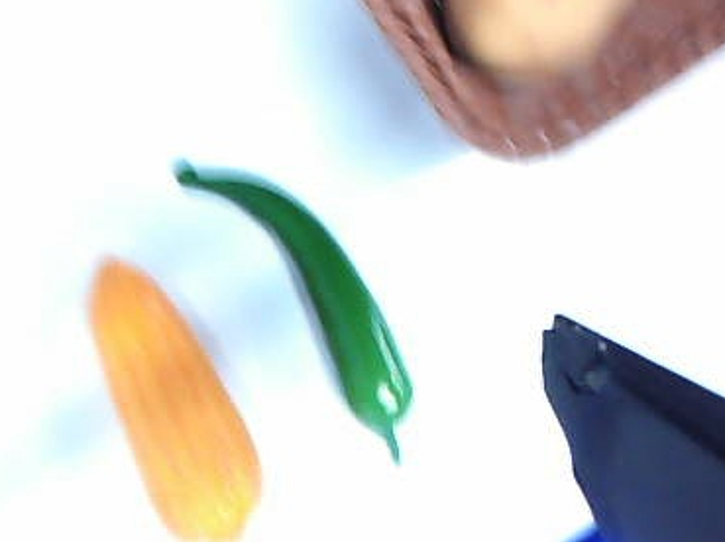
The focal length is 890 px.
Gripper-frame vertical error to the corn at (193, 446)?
16.2 centimetres down
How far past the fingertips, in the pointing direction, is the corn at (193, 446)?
18.7 centimetres
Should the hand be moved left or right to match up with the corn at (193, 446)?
left
